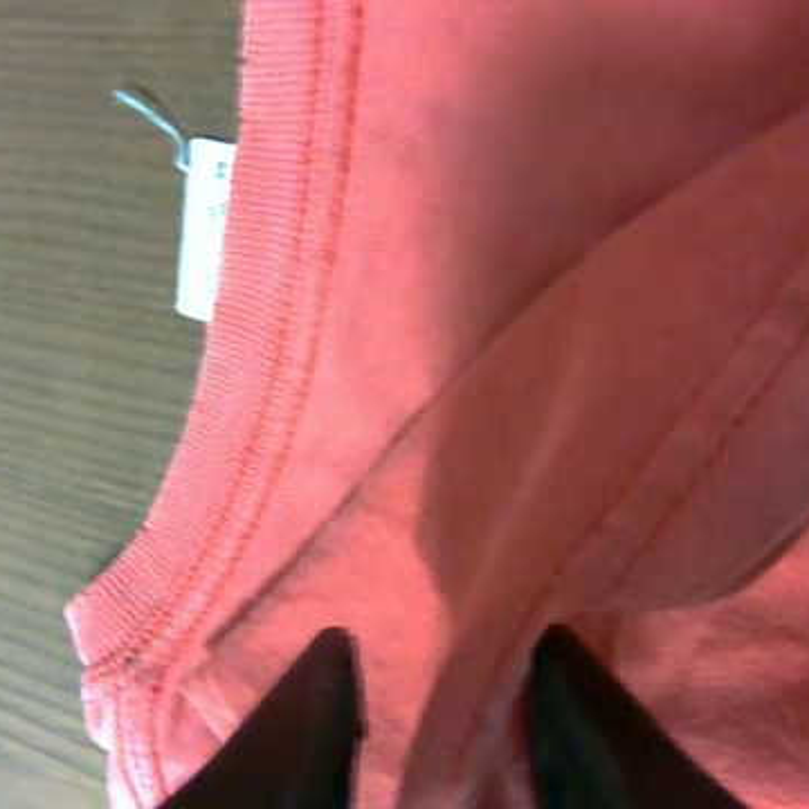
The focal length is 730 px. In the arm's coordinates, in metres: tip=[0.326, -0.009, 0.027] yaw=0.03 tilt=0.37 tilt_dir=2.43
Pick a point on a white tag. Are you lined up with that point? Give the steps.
White tag: pixel (212, 153)
Spot straight below the gripper: (489, 572)
Error right in the picture: about -0.053 m
Error up in the picture: about 0.069 m
Picture right, in the arm's axes = (cos(yaw), sin(yaw)) = (cos(0.03), sin(0.03)) = (1.000, 0.030)
Picture up, in the arm's axes = (-sin(yaw), cos(yaw)) = (-0.030, 1.000)
Move = error right * picture right + error up * picture up = -0.053 * (1.000, 0.030) + 0.069 * (-0.030, 1.000) = (-0.055, 0.067) m
Target = tip + move = (0.326, -0.009) + (-0.055, 0.067) = (0.271, 0.058) m
Distance to move = sqrt((-0.055)^2 + 0.067^2) = 0.087 m
Lined up (within 0.02 m)? 0.087 >= 0.02, so no
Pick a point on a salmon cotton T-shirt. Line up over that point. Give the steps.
Salmon cotton T-shirt: pixel (682, 362)
Spot straight below the gripper: (489, 572)
Error right in the picture: about 0.028 m
Error up in the picture: about 0.036 m
Picture right, in the arm's axes = (cos(yaw), sin(yaw)) = (cos(0.03), sin(0.03)) = (1.000, 0.030)
Picture up, in the arm's axes = (-sin(yaw), cos(yaw)) = (-0.030, 1.000)
Move = error right * picture right + error up * picture up = 0.028 * (1.000, 0.030) + 0.036 * (-0.030, 1.000) = (0.027, 0.037) m
Target = tip + move = (0.326, -0.009) + (0.027, 0.037) = (0.353, 0.028) m
Distance to move = sqrt(0.027^2 + 0.037^2) = 0.046 m
Already lined up (within 0.02 m)? 0.046 >= 0.02, so no
